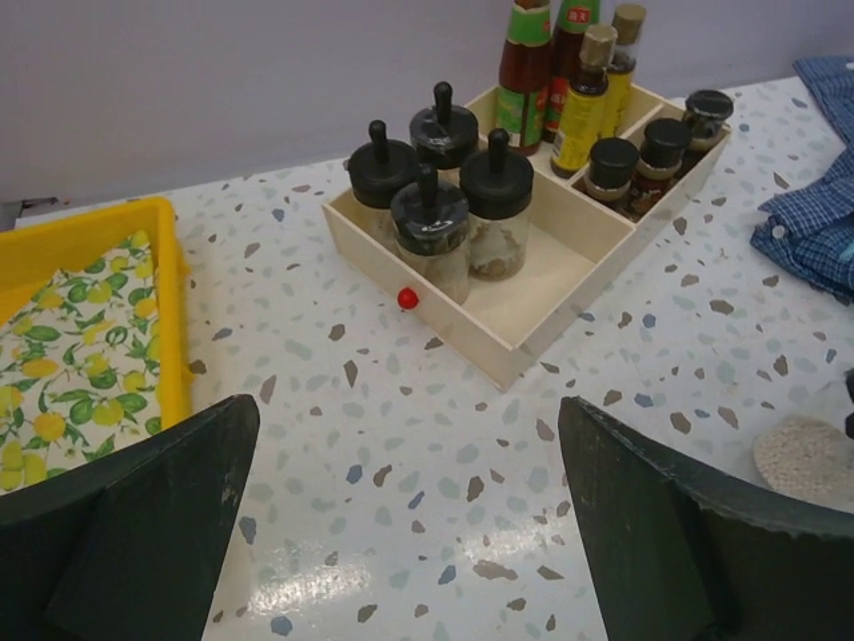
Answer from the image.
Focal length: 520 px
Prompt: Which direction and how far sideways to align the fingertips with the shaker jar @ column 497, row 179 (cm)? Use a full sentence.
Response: The horizontal offset in the image from the tool tip to the shaker jar @ column 497, row 179 is 6.0cm right.

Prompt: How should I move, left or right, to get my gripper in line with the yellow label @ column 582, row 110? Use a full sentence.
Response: The side of the gripper that the yellow label @ column 582, row 110 is on is the right.

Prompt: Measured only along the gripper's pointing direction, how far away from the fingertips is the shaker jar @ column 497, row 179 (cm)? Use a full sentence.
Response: To be level with the shaker jar @ column 497, row 179, the gripper must still advance 28.8cm.

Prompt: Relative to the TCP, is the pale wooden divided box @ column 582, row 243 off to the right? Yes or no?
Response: Yes

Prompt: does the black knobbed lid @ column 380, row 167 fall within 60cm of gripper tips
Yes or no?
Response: Yes

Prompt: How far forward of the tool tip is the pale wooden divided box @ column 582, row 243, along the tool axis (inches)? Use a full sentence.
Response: The approach depth from the fingertips to the pale wooden divided box @ column 582, row 243 is about 12.3in.

